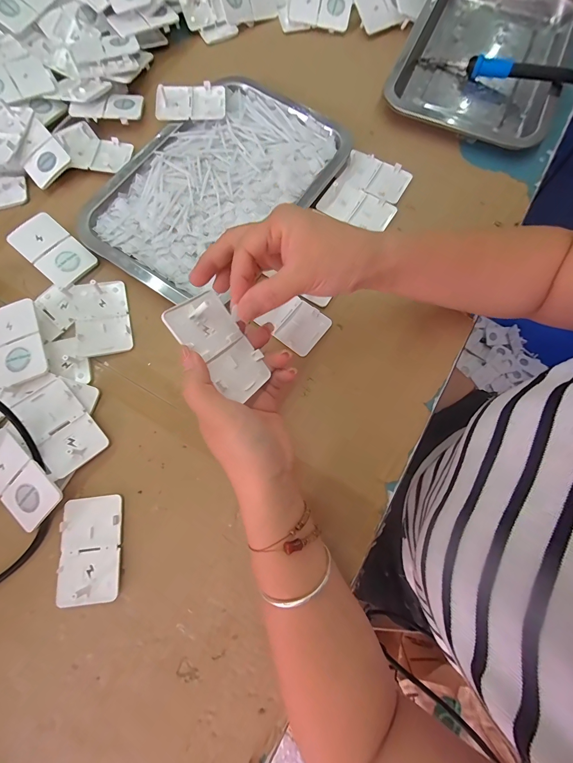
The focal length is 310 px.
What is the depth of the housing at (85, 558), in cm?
27.6
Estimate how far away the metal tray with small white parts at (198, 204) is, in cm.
36.8
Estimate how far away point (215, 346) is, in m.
0.23
